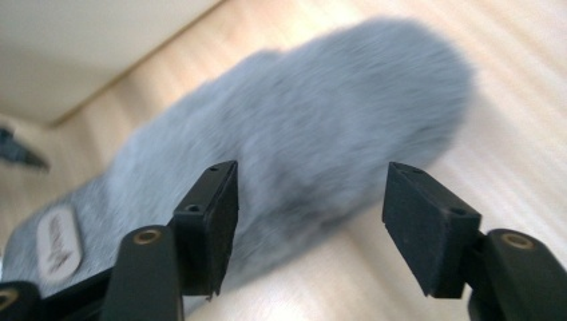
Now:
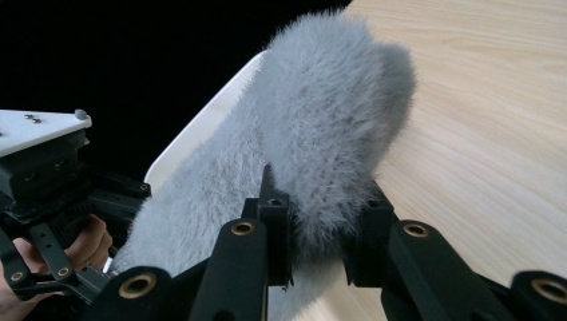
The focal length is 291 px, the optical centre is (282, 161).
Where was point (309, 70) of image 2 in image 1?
moved
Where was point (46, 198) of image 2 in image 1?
out of view
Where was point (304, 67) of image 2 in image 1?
moved
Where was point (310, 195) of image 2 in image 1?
moved
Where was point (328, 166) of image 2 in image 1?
moved
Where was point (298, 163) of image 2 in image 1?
moved
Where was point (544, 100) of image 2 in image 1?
out of view
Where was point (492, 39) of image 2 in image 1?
out of view
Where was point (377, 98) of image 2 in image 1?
moved
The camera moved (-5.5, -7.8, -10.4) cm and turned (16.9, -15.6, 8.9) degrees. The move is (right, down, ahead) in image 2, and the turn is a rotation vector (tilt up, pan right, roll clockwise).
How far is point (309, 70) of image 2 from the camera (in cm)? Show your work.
Match in image 1: it moved, so can't triangulate
Estimated depth ≈ 8.8 cm
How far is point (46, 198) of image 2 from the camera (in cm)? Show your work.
Match in image 1: out of view, so can't triangulate
Estimated depth ≈ 20.8 cm
